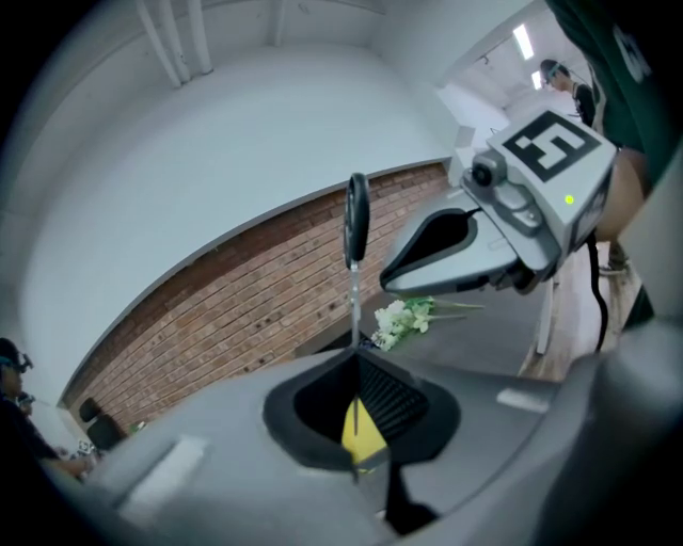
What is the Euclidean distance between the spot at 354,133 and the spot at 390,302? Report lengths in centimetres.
102.0
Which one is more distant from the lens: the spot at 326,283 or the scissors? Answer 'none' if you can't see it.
spot at 326,283
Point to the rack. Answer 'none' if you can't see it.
none
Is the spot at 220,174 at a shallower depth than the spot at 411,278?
No.
